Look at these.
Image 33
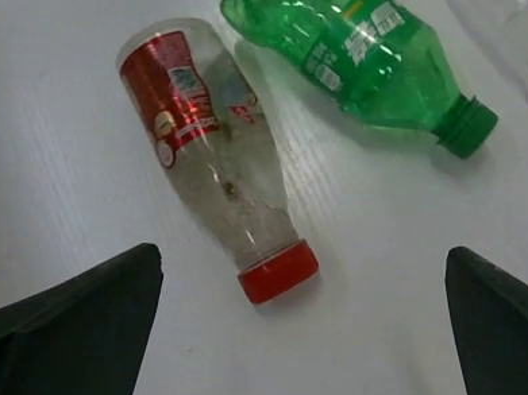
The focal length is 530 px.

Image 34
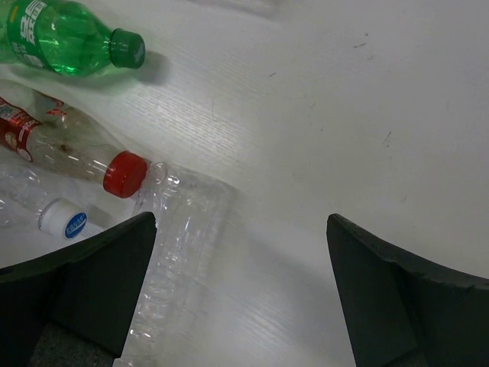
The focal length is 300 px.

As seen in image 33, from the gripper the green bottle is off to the right.
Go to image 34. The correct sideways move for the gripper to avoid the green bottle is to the right.
